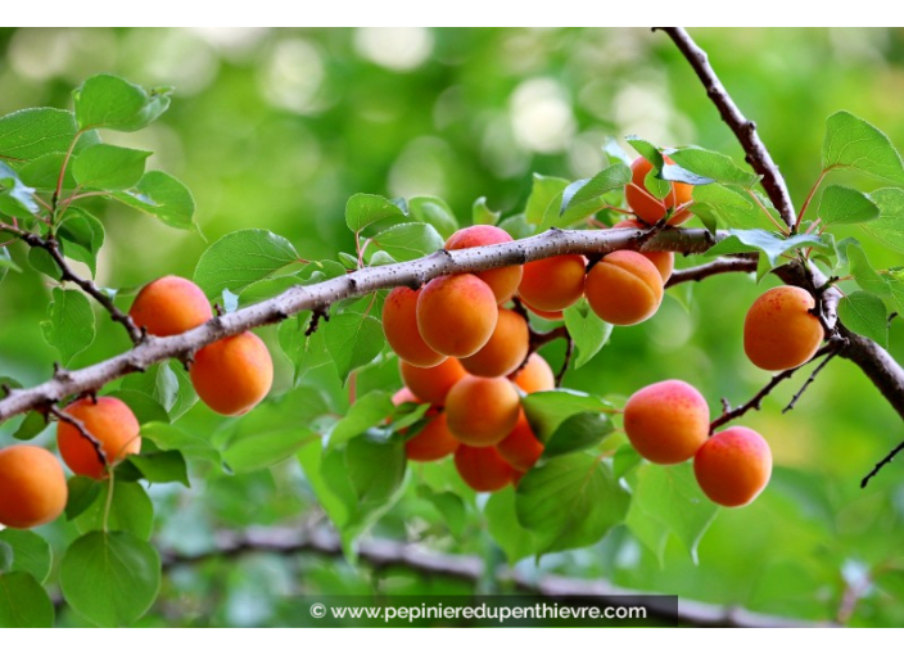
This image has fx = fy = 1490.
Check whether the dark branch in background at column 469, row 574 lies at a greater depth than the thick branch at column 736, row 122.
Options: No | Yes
Yes
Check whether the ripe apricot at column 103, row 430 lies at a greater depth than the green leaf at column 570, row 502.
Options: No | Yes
No
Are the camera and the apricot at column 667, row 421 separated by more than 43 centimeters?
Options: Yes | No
Yes
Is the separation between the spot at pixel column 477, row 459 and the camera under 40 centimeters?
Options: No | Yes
No
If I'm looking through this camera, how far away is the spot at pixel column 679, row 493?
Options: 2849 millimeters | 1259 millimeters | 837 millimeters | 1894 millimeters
837 millimeters
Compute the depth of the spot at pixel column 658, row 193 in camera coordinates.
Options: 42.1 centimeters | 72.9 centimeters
72.9 centimeters
